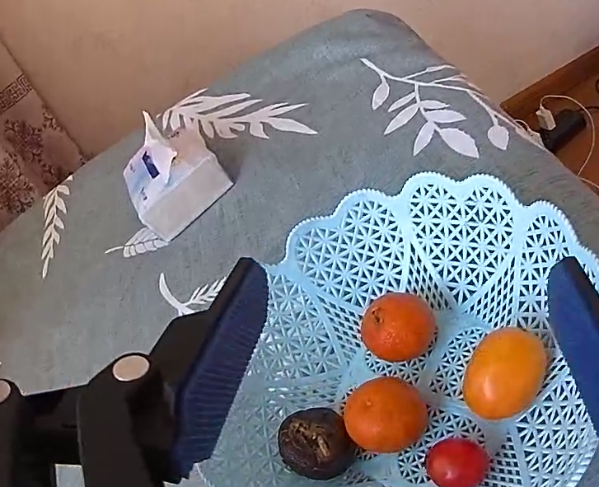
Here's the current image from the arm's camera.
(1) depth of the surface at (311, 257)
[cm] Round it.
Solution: 31 centimetres.
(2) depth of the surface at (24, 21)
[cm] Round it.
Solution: 109 centimetres.
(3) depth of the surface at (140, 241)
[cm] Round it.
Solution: 52 centimetres.
